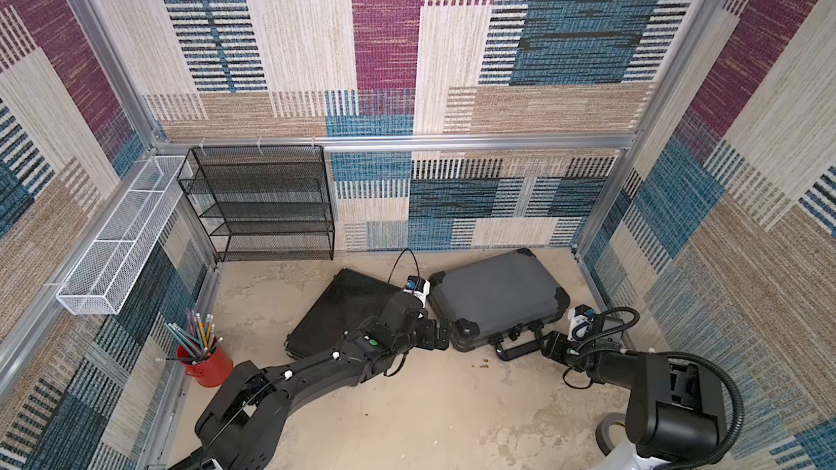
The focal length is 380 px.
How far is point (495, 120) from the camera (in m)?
0.94
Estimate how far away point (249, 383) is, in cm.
49.9
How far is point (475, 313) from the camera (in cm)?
95.3
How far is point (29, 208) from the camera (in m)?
0.62
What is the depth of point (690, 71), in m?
0.82
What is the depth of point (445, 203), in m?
1.14
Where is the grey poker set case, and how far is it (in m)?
(501, 294), 0.992 m
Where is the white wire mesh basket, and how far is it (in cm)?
(104, 277), 72.1 cm
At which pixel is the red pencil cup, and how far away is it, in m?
(216, 364), 0.991 m
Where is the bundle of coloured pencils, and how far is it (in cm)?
(204, 341), 90.2 cm
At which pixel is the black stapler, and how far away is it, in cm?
(191, 467), 79.7 cm
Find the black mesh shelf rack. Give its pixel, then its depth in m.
(251, 203), 1.113 m
